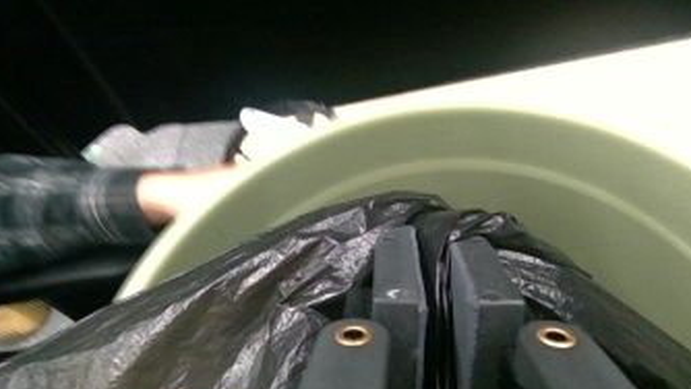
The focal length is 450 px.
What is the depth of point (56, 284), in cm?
41.5
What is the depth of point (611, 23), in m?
1.18
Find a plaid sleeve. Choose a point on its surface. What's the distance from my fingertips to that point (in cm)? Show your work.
Where the fingertips would meet: at (417, 255), depth ≈ 11.2 cm
Plaid sleeve: at (36, 210), depth ≈ 37.7 cm
Ahead = object depth - fingertip depth = 37.7 - 11.2 = 26.5 cm
Right of the fingertips ≈ -30.1 cm
Down from the fingertips ≈ -2.3 cm
Straight-line distance = sqrt(ahead^2 + right^2 + down^2) = sqrt(26.5^2 + (-30.1)^2 + (-2.3)^2) = 40.2 cm
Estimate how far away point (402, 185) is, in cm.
21.3
